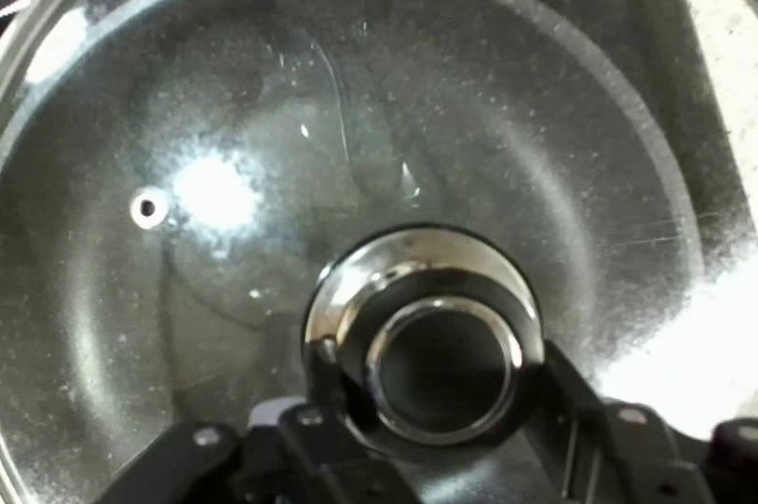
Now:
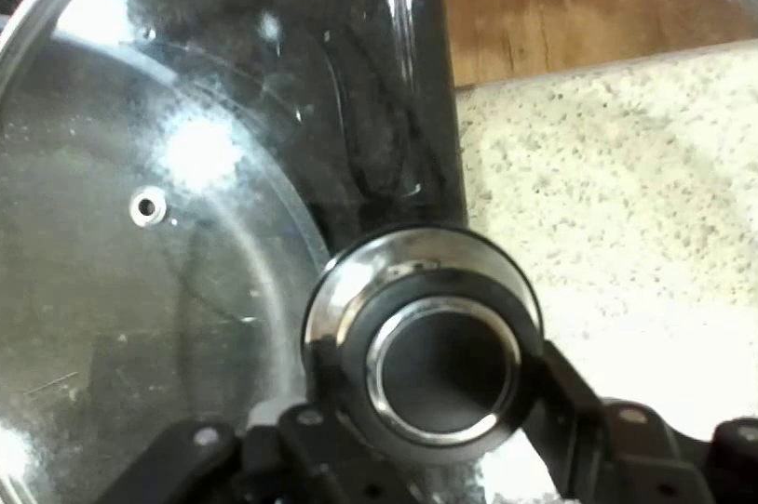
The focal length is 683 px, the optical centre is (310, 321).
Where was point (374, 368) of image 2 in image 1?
moved
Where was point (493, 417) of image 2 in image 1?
moved
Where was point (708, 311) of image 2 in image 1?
out of view
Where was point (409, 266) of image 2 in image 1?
moved
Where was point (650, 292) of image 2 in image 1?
out of view
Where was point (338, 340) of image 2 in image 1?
moved
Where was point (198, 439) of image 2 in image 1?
on the gripper
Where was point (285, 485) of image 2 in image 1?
on the gripper
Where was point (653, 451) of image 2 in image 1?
on the gripper
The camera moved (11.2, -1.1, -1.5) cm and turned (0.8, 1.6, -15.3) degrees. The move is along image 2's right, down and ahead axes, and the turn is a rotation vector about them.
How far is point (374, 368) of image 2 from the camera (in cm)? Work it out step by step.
Match in image 1: it moved, so can't triangulate
Depth by eye ≈ 14.9 cm
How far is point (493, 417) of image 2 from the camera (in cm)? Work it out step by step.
Match in image 1: it moved, so can't triangulate
Depth by eye ≈ 15.1 cm
